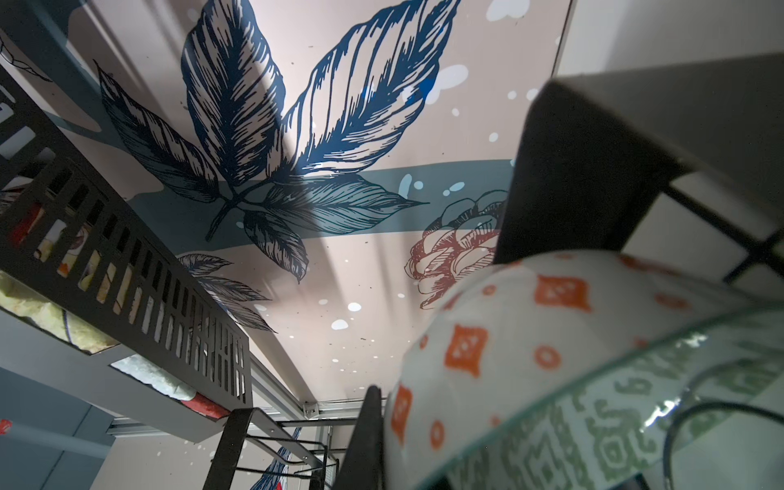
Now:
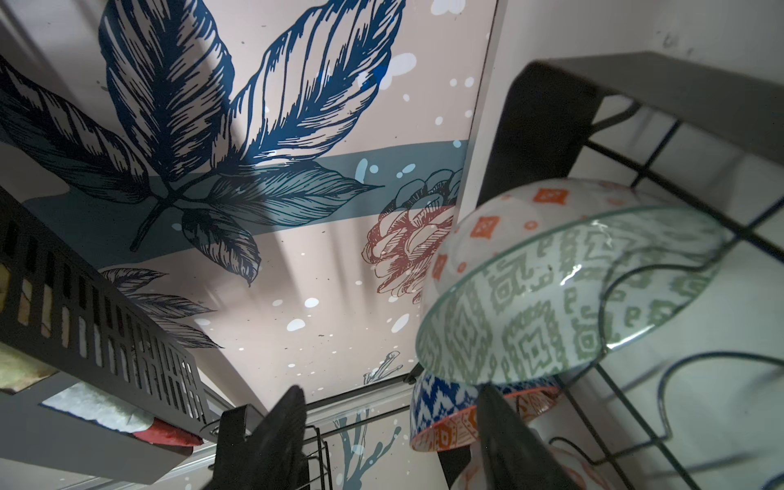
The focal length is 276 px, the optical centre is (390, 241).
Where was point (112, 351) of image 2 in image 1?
[171, 329]
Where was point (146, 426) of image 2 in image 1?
[189, 398]
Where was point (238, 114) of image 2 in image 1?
[289, 129]
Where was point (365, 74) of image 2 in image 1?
[410, 88]
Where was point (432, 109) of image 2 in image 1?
[485, 124]
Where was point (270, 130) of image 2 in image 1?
[316, 144]
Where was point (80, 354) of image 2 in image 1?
[142, 330]
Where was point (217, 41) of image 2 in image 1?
[270, 63]
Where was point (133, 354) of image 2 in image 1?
[190, 332]
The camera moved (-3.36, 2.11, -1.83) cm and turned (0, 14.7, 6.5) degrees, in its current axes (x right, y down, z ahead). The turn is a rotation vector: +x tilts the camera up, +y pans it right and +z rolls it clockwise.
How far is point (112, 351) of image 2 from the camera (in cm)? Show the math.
Same point in image 1: (171, 329)
Lens distortion: small
Without the rotation = (171, 329) rotated by (0, -14.7, -6.5) degrees = (39, 391)
Disparity in x = 39 − 112 = -73 px
Pixels from centre = 39 − 390 = -351 px
Depth = (focal length × move right − pixels from centre × move ahead) ÷ disparity = (276 × (-3.36) − (-351) × (-1.83)) ÷ (-73) = (-927.36 − 642.33) ÷ (-73) = -1569.69 ÷ (-73) = 21.5 cm
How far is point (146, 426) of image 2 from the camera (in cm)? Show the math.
Same point in image 1: (189, 398)
Lens distortion: small, but non-square pixels can throw off triangulation
Depth by eye ≈ 22.1 cm
